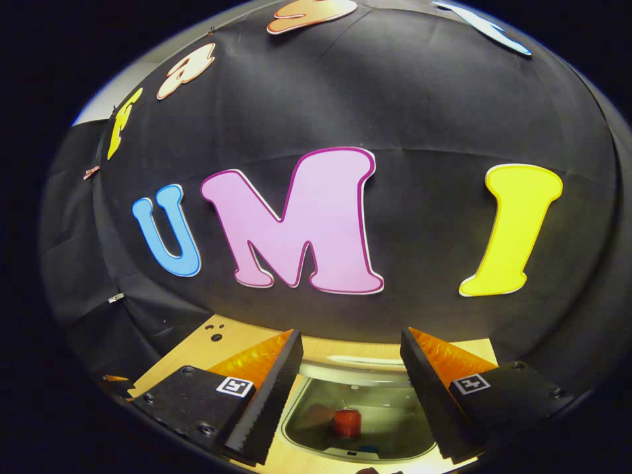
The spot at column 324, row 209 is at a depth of 33.1 centimeters.
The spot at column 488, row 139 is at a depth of 19.3 centimeters.
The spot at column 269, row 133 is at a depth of 30.6 centimeters.
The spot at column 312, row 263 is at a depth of 39.1 centimeters.
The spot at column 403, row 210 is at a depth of 29.2 centimeters.
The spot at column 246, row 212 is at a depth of 38.3 centimeters.
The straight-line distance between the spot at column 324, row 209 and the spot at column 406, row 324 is 34.9 centimeters.
